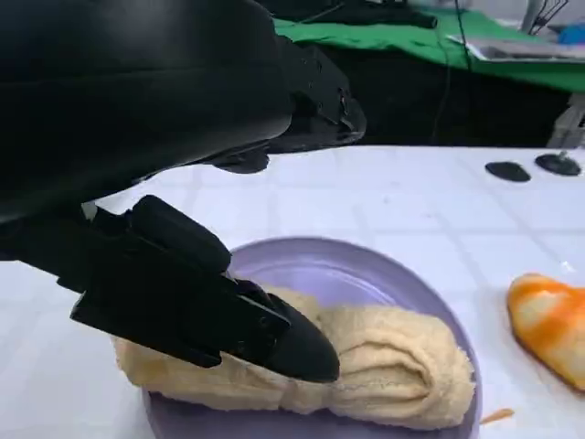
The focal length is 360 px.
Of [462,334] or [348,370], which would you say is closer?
[348,370]

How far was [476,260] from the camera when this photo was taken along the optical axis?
324mm

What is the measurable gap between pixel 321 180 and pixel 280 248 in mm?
164

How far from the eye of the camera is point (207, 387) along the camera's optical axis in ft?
0.554

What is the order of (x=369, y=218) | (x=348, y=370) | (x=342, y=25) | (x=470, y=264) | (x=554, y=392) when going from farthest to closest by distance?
(x=342, y=25)
(x=369, y=218)
(x=470, y=264)
(x=554, y=392)
(x=348, y=370)

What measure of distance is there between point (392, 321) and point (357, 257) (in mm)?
111

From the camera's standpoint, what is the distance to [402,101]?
0.737 m

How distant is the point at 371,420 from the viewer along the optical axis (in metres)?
0.176

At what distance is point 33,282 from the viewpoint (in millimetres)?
284

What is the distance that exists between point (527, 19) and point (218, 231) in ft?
4.065

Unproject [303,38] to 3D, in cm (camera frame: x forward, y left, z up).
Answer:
(70.1, -1.3, 35.8)

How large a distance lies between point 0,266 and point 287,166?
1.017ft

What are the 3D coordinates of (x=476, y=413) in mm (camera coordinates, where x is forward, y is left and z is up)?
(184, -92, -100)

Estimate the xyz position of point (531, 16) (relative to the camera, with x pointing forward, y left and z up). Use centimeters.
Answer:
(107.3, -70.6, 61.8)

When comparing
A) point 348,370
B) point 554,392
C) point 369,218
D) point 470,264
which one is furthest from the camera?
point 369,218

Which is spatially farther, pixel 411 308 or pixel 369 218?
pixel 369 218

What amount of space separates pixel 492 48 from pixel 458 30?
0.200m

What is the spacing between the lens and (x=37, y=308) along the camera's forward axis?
0.859 feet

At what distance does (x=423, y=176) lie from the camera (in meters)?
0.457

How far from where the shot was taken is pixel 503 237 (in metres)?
0.353

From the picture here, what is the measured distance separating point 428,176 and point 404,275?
0.226 m

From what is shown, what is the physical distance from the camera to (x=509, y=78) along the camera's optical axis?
0.690 metres

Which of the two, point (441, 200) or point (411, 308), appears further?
point (441, 200)
